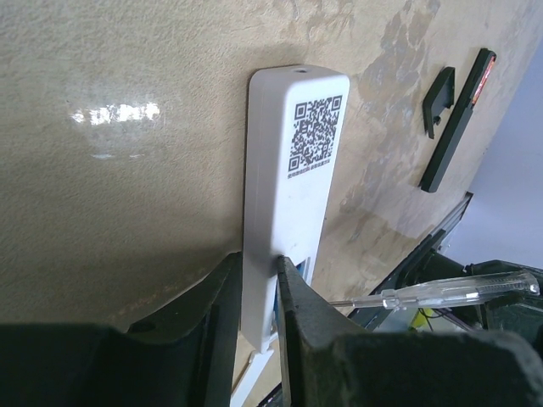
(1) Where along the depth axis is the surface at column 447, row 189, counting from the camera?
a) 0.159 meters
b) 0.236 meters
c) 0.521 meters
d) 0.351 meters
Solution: c) 0.521 meters
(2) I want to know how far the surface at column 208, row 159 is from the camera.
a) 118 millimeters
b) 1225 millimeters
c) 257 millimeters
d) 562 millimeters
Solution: a) 118 millimeters
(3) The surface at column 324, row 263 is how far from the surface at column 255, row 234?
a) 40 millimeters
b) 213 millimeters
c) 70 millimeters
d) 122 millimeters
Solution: d) 122 millimeters
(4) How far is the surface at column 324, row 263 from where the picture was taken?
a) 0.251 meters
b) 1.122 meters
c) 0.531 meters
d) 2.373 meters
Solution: a) 0.251 meters
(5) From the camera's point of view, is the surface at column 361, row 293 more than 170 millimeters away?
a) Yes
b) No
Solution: a) Yes
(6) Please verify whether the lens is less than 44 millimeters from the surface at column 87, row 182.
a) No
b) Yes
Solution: a) No
